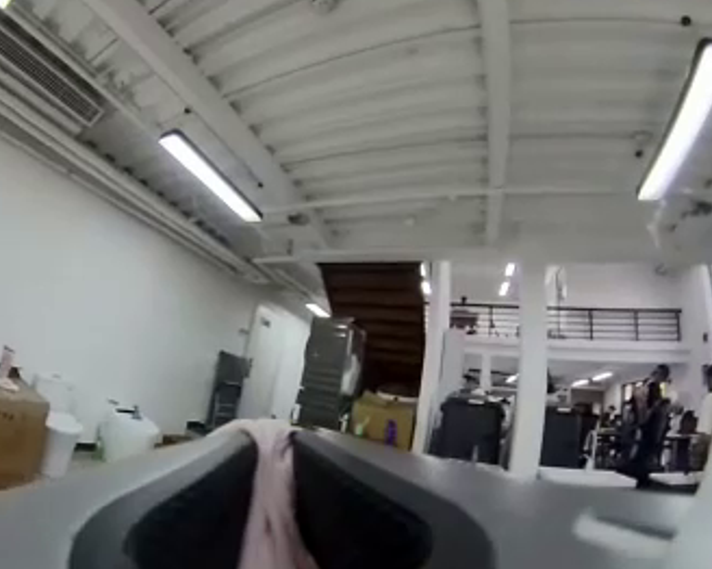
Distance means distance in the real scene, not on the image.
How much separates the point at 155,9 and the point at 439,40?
153.0 cm

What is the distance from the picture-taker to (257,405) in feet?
16.559

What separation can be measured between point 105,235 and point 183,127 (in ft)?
4.496

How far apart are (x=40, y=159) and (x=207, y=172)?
1553mm

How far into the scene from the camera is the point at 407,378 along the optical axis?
4.550m

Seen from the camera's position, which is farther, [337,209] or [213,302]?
[213,302]

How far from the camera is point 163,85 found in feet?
5.659

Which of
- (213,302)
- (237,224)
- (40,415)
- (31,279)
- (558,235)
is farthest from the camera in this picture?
(213,302)

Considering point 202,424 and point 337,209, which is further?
point 202,424

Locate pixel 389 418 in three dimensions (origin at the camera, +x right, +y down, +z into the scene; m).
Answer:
(0.334, 1.196, 2.894)

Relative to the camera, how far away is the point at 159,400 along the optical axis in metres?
3.155

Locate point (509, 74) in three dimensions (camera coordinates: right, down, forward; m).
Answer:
(0.806, -1.010, 1.453)

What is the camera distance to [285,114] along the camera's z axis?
2.027 meters

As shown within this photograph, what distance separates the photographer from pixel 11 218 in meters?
1.611

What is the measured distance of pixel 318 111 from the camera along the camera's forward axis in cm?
200.7

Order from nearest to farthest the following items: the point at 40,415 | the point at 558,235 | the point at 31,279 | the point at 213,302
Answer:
the point at 40,415 → the point at 31,279 → the point at 558,235 → the point at 213,302

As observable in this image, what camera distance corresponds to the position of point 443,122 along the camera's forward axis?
2.025 metres

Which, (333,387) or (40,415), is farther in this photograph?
(333,387)

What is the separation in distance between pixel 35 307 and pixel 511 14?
12.252 feet

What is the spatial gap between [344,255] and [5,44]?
344.4 cm

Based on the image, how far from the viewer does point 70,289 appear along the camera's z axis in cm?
215.5

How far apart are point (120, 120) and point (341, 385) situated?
3.268 meters

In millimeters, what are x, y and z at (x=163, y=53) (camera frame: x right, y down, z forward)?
(-997, -1318, 1362)
